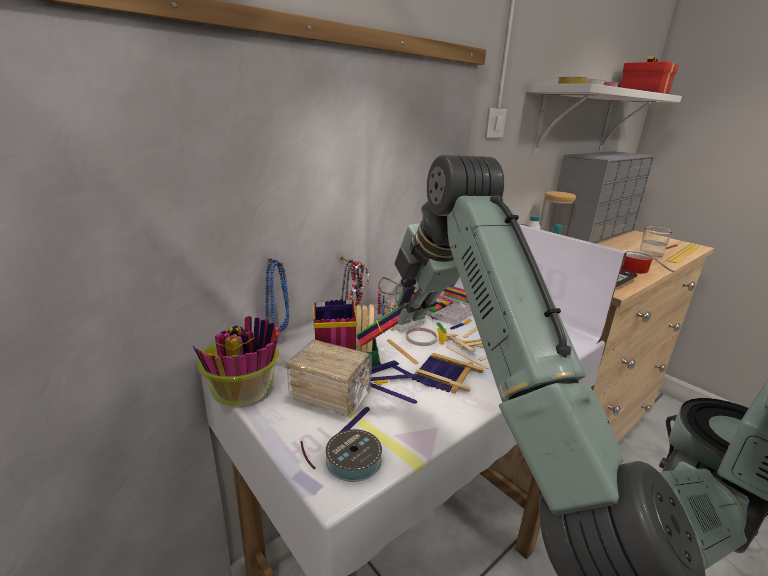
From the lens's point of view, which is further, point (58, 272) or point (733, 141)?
point (733, 141)

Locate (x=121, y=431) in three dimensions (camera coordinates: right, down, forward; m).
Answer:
(-0.493, 0.269, 0.798)

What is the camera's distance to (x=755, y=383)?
5.871 ft

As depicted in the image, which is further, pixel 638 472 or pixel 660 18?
pixel 660 18

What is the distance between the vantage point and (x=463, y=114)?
111.3 cm

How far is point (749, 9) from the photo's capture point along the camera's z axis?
155.2 centimetres

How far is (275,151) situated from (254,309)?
1.062 feet

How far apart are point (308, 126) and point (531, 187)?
910 mm

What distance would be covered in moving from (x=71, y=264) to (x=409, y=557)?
1177 mm

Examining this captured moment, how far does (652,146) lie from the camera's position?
1.882 meters

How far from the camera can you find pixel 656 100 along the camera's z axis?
1.458m

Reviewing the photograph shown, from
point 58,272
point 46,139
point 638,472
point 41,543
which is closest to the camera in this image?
point 638,472

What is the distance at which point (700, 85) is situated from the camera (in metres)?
1.708

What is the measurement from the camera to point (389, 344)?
3.138 ft

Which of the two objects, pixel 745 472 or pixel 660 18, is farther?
pixel 660 18

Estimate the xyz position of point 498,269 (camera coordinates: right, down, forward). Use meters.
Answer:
(0.107, -0.017, 0.397)

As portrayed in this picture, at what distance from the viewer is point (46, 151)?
0.601 meters

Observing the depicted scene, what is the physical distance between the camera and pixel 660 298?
1363mm

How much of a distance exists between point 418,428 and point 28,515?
70.1 cm

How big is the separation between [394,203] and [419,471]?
0.645 m

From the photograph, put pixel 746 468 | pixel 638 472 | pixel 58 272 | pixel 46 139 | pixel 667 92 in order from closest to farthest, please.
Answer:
pixel 638 472 → pixel 746 468 → pixel 46 139 → pixel 58 272 → pixel 667 92

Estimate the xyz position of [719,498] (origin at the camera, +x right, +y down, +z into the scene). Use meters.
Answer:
(0.376, 0.236, 0.475)

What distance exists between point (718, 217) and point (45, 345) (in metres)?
2.240
